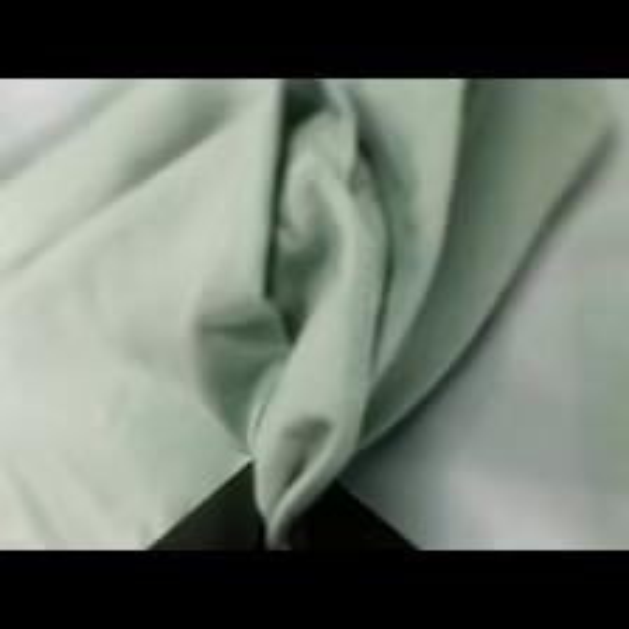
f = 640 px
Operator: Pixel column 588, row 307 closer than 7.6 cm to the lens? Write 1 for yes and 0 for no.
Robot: 0
